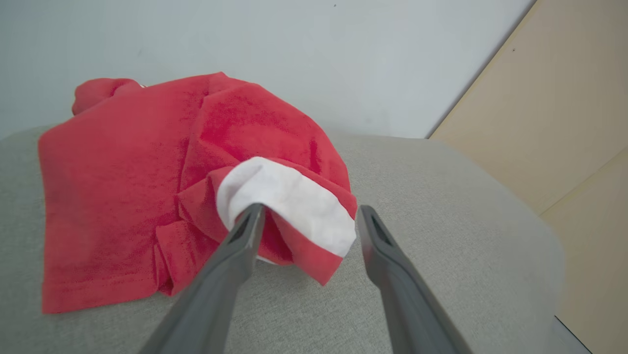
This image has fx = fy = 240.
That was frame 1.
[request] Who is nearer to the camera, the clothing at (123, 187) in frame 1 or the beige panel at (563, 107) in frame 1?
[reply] clothing
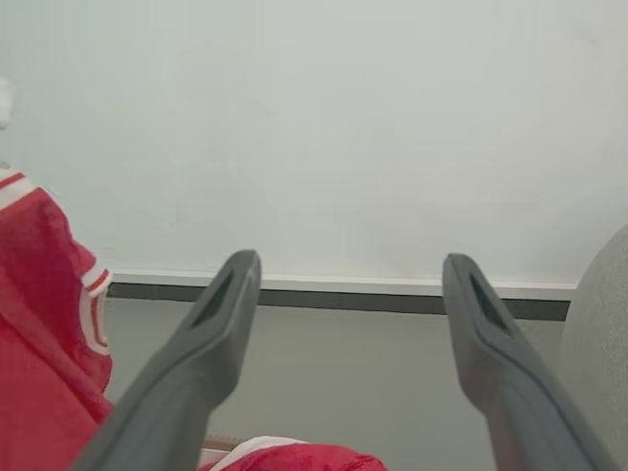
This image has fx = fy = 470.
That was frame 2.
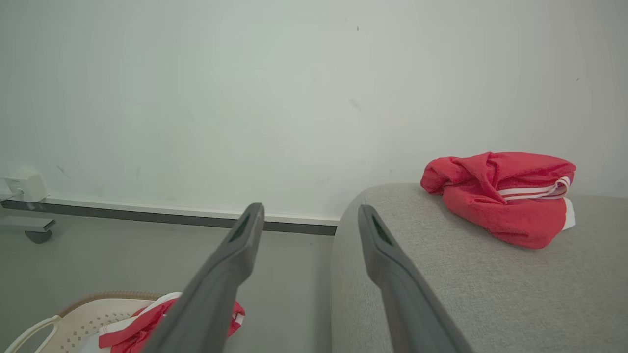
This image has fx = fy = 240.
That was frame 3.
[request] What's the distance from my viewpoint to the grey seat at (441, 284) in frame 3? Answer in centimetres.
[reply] 25.3
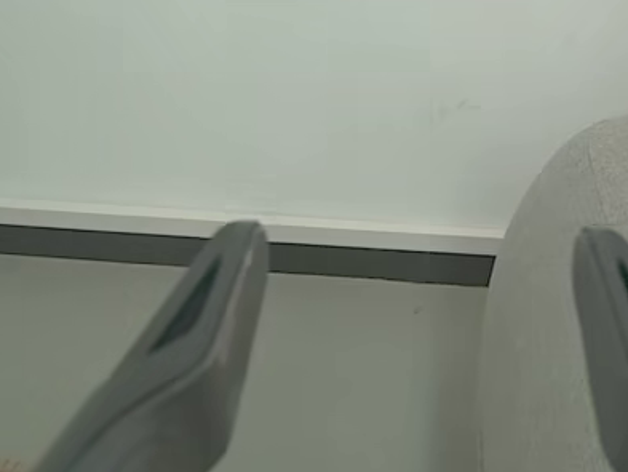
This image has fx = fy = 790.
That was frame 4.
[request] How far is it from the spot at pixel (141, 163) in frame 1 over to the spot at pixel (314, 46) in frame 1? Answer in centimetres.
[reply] 55.5
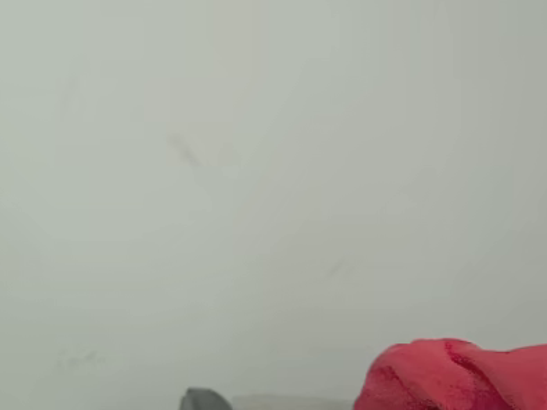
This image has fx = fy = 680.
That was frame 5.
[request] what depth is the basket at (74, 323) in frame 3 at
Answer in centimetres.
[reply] 40.1
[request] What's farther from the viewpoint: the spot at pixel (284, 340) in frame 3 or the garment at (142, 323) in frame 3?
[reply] spot at pixel (284, 340) in frame 3
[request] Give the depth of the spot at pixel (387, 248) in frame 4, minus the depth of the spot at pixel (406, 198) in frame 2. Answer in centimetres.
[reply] 11.6
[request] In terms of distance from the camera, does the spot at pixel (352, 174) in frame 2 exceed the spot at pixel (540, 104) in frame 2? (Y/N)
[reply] Y
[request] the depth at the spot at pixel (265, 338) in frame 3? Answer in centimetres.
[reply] 53.7
